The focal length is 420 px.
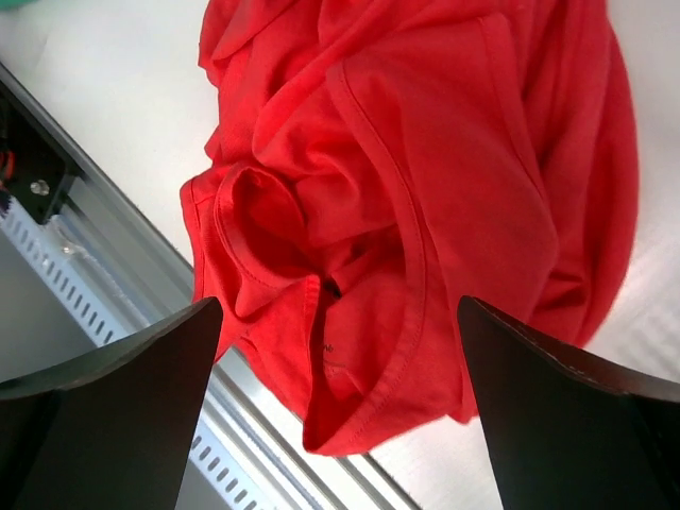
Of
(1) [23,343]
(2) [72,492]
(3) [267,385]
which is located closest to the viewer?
(2) [72,492]

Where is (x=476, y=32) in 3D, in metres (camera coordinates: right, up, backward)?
(0.053, 0.090, -0.162)

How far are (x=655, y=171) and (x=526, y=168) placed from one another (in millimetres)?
79

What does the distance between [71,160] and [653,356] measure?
0.429m

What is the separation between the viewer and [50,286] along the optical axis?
0.382 meters

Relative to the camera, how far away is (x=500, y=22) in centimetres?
16.0

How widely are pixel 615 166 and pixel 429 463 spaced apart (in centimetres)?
20.0

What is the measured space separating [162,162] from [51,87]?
0.451 ft

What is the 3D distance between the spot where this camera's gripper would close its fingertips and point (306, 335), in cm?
9.0

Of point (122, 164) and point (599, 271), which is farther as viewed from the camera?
point (122, 164)

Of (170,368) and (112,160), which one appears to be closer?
(170,368)

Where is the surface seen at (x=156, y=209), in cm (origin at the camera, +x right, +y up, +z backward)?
(-14.4, 3.9, -32.1)

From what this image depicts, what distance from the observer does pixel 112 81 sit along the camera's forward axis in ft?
1.059

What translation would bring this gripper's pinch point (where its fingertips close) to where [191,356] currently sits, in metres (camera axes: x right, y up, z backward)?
(-0.044, -0.011, 0.025)

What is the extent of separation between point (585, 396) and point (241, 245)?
0.550 feet

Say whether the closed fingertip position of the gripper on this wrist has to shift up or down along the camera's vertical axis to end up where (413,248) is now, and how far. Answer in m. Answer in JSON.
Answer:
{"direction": "up", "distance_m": 0.023}

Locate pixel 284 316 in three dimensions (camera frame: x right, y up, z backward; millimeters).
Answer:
(-33, -32, -240)

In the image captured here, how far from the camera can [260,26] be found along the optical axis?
19.1 centimetres

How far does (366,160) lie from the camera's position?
7.57 inches

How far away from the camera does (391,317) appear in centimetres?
20.6

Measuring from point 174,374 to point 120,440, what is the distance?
2.7 cm

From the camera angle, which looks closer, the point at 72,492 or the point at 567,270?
the point at 72,492

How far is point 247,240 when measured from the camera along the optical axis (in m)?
0.212

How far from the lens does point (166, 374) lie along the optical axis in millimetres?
107

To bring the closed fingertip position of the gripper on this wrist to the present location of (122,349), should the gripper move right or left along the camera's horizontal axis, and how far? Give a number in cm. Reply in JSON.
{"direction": "left", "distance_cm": 5.0}

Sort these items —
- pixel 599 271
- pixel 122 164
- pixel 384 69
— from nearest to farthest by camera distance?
pixel 384 69 < pixel 599 271 < pixel 122 164

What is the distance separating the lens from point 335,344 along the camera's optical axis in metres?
0.218
